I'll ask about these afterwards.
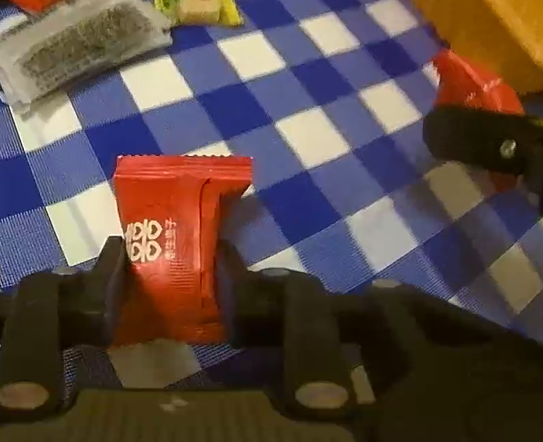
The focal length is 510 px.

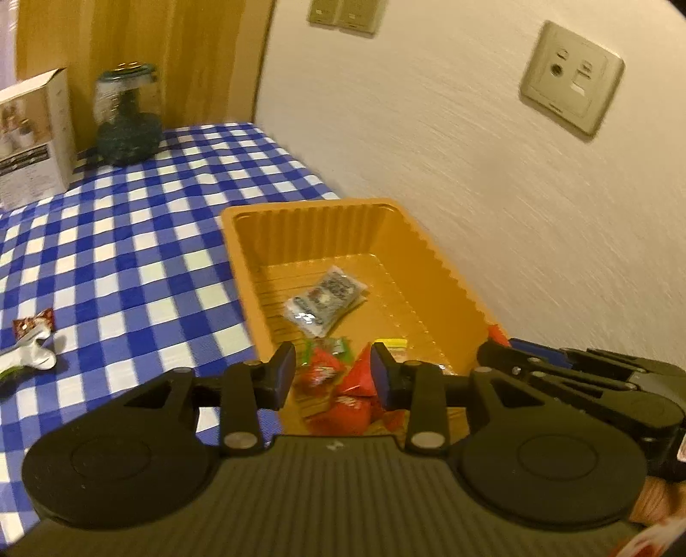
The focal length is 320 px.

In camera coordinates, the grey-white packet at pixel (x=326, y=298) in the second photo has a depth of 305 mm.
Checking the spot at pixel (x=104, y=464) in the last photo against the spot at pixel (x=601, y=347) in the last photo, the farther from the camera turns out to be the spot at pixel (x=601, y=347) in the last photo.
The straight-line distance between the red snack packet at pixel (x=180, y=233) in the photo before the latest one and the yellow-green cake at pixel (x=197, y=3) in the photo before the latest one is 155 mm.
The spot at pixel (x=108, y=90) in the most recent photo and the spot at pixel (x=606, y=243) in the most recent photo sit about 651 mm from each other.
